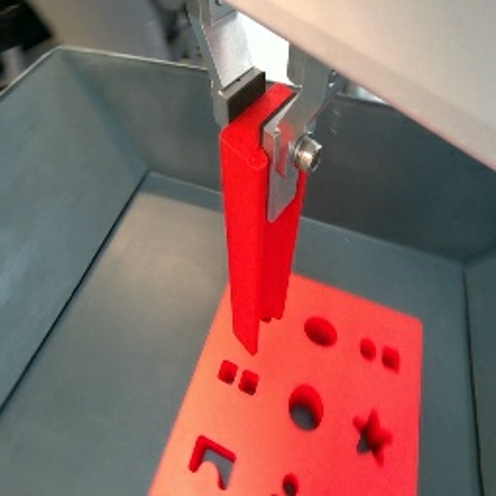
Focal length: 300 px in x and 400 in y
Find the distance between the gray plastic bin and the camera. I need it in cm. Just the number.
47

